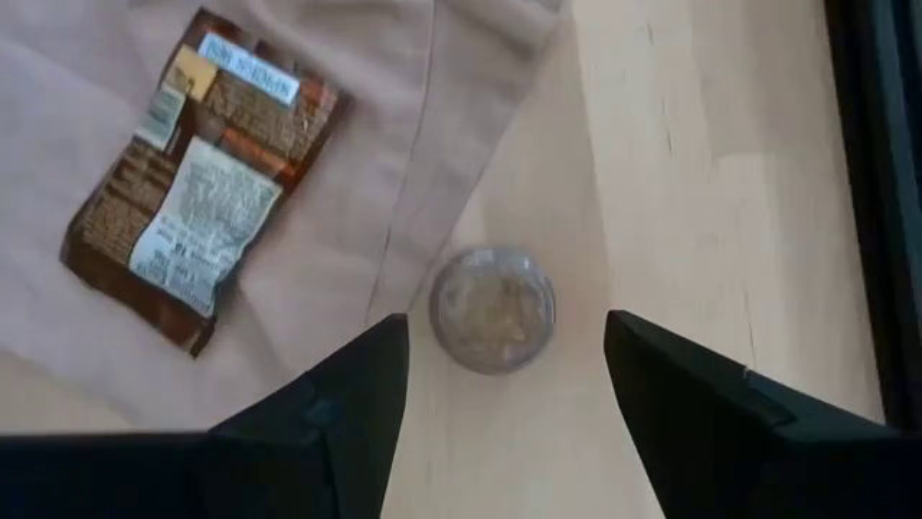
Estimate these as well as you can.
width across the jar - 3.8cm.
